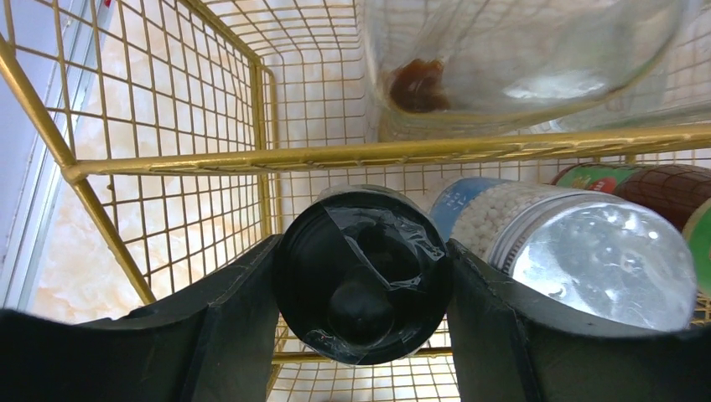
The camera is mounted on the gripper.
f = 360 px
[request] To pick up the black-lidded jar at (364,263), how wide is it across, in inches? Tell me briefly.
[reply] To grasp the black-lidded jar at (364,263), the gripper must open about 2.4 in.
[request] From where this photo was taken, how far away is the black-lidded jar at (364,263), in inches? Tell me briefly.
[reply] Seen from the camera, the black-lidded jar at (364,263) lies at a depth of 4.7 in.
